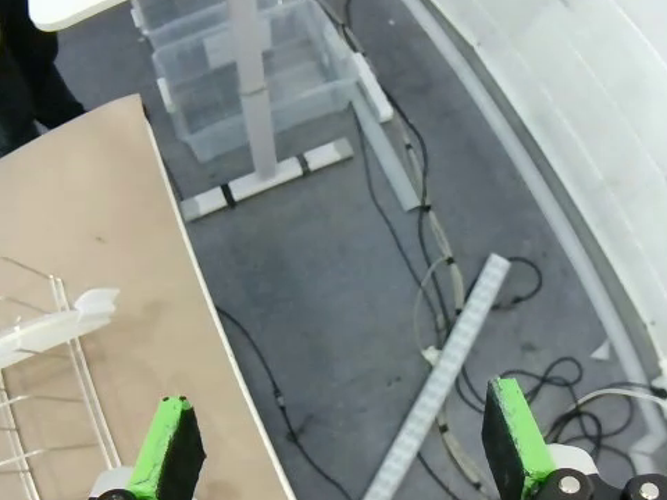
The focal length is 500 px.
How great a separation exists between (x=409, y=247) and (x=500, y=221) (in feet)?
0.957

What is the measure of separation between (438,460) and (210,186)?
99.0cm

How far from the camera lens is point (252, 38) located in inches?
33.32

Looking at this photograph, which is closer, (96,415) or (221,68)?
(96,415)

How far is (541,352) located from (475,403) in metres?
0.240

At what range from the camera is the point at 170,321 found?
0.397m

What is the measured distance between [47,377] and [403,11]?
1.688m

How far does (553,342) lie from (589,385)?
0.558 feet

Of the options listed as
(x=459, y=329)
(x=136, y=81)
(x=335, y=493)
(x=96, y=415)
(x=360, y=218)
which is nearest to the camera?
(x=96, y=415)

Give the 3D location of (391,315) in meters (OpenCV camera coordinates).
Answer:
(0.153, 0.175, 1.328)

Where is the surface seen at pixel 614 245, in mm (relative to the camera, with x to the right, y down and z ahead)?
(801, -25, 1291)

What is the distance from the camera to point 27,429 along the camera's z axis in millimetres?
362

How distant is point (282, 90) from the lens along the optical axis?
144.4 cm

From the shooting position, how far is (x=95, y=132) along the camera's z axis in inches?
17.88

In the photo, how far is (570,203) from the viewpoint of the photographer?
1418 mm

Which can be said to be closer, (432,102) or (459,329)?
(459,329)

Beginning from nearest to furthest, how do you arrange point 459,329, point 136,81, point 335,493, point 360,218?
point 335,493
point 459,329
point 360,218
point 136,81

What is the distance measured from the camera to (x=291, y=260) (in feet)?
4.494

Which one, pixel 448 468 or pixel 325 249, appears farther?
pixel 325 249

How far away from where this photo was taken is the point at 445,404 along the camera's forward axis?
49.53 inches

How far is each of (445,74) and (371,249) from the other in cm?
67.1

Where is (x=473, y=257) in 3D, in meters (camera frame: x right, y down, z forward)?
(0.392, 0.019, 1.384)

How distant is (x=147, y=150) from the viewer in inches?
17.62
